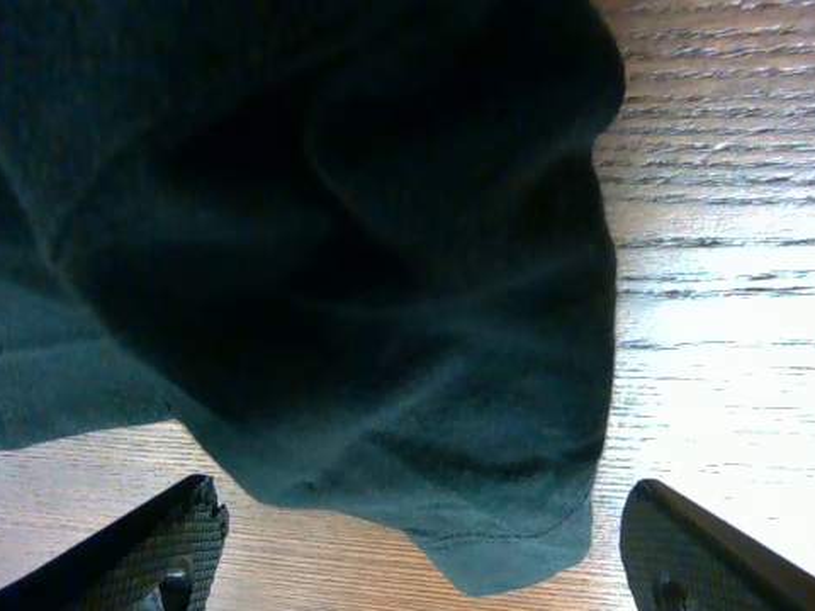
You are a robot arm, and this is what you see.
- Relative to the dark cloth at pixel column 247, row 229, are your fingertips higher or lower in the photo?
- lower
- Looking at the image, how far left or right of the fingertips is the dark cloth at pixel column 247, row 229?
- left: 2.5 centimetres
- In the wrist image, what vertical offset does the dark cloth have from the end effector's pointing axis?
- up: 4.7 centimetres
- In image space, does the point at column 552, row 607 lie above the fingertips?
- no
